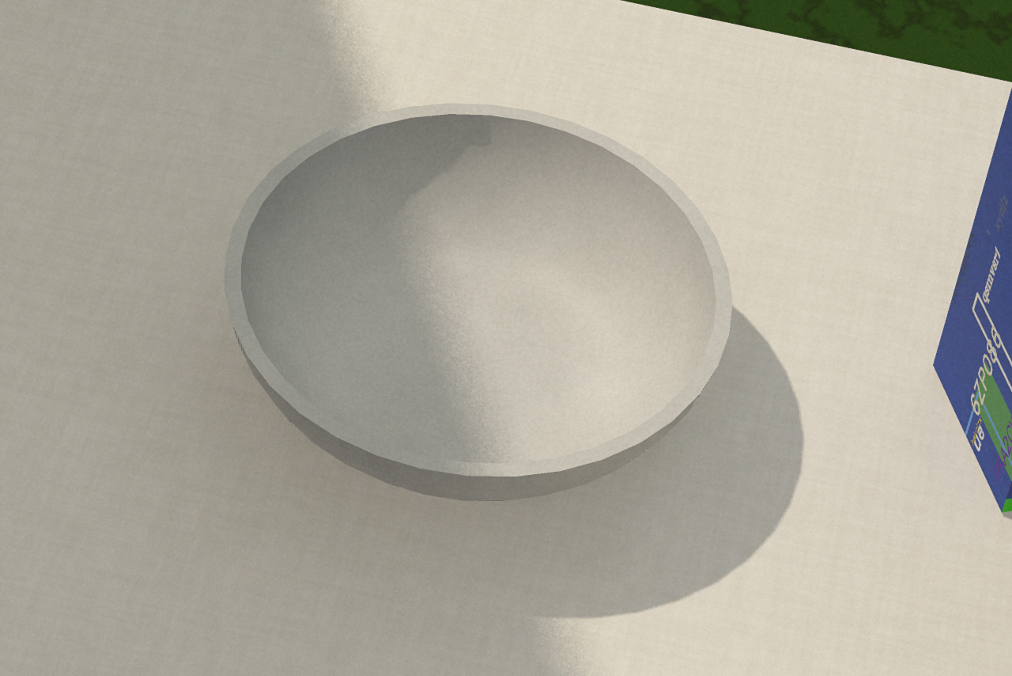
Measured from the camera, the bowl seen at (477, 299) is five hundred ninety-two millimetres away.
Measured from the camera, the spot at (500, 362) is five hundred eighty-two millimetres away.
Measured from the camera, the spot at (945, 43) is one thousand one hundred one millimetres away.
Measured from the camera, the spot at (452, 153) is five hundred ninety-six millimetres away.
